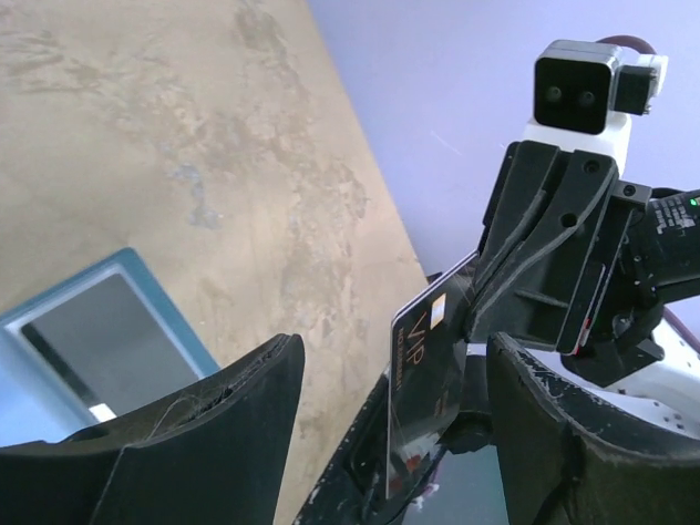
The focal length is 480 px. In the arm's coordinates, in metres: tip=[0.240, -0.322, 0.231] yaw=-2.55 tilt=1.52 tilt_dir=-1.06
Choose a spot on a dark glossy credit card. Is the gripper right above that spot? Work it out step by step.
Dark glossy credit card: pixel (429, 345)
Where the gripper would land: (16, 446)
Gap right in the image ≈ 0.020 m
Gap up in the image ≈ 0.008 m
Image right, in the arm's axes = (cos(yaw), sin(yaw)) = (cos(-2.55), sin(-2.55)) = (-0.830, -0.558)
Image up, in the arm's axes = (-sin(yaw), cos(yaw)) = (0.558, -0.830)
Move = gap right × image right + gap up × image up = 0.020 × (-0.830, -0.558) + 0.008 × (0.558, -0.830) = (-0.012, -0.018) m
Goal = tip + move = (0.240, -0.322) + (-0.012, -0.018) = (0.228, -0.340) m
Distance to move = √((-0.012)² + (-0.018)²) = 0.022 m
Lined up (within 0.02 m)? 0.022 ≥ 0.02, so no
